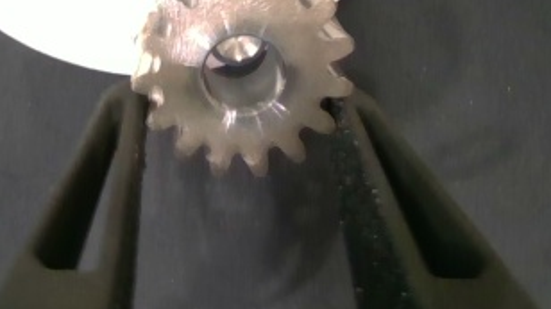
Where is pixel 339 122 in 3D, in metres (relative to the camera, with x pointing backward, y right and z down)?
(-0.117, 0.012, -0.006)

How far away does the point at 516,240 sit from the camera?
226 millimetres

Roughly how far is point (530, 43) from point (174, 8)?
0.125 m

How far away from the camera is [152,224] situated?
193 millimetres

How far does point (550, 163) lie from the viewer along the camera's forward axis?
0.693ft

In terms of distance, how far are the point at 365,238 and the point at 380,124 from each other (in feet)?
0.073

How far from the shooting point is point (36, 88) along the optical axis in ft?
0.533

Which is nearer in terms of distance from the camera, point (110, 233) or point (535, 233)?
point (110, 233)

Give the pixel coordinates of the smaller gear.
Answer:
(244, 65)

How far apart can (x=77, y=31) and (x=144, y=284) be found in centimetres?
9.6

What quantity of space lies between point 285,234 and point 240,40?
98 millimetres

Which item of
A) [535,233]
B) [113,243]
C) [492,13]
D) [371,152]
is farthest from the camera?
[535,233]

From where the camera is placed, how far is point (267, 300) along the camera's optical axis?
0.715ft

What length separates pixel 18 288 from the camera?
72mm

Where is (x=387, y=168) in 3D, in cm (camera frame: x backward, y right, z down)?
(-10.6, 1.9, 0.2)

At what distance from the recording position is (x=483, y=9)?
17.9 cm

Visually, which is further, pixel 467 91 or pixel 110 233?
pixel 467 91

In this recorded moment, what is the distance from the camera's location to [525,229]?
224 mm
